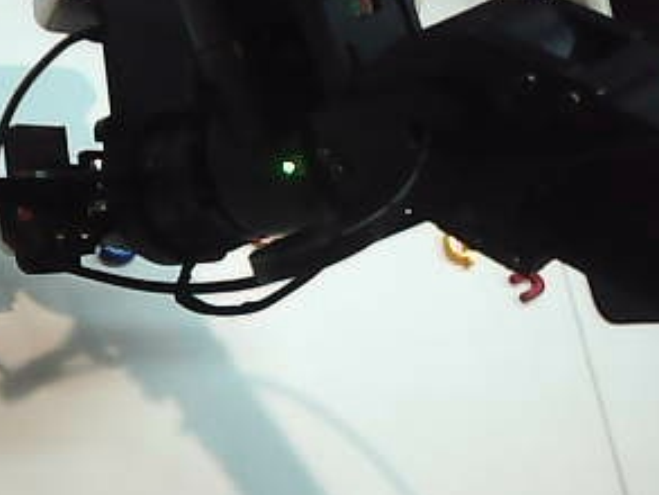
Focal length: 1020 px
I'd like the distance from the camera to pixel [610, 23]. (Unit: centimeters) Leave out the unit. 31.2
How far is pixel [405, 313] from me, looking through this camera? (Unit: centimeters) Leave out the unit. 63.3
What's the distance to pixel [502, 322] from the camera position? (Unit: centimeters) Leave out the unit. 67.9
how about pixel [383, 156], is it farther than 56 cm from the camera No
